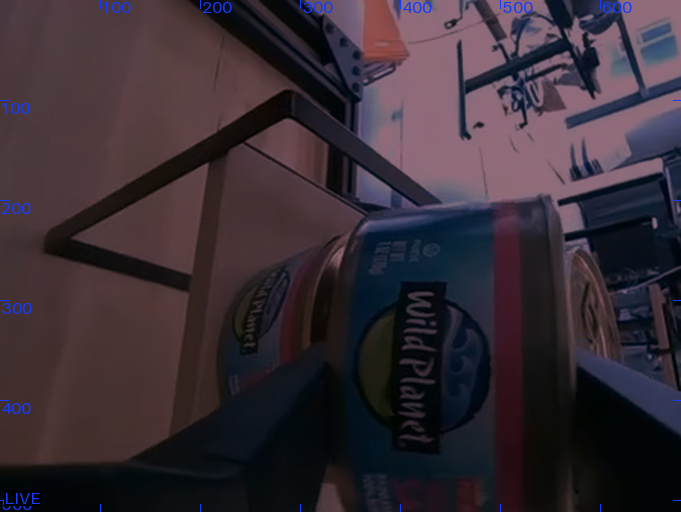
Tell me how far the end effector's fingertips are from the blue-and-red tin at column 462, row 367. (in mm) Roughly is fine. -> 25mm
